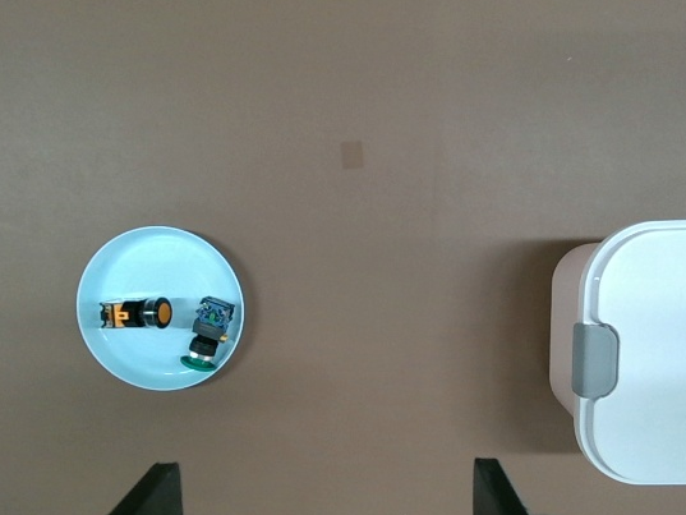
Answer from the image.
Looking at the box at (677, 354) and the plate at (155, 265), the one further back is the plate.
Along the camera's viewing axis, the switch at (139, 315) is 538 mm out.
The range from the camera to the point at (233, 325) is 564 mm.
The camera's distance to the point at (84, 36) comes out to 563 mm.
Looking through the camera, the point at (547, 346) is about 568 mm away.
